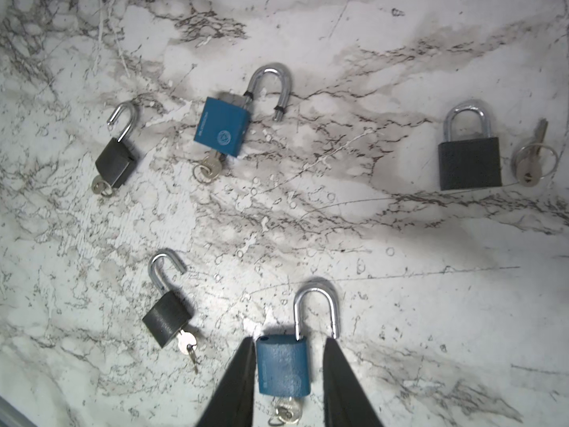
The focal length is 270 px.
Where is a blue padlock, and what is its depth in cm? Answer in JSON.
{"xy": [224, 121], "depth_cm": 19.9}
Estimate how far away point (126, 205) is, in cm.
23.7
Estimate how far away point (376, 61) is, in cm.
18.7
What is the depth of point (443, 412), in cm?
17.2
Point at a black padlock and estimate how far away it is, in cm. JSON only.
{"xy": [467, 159], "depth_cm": 16.2}
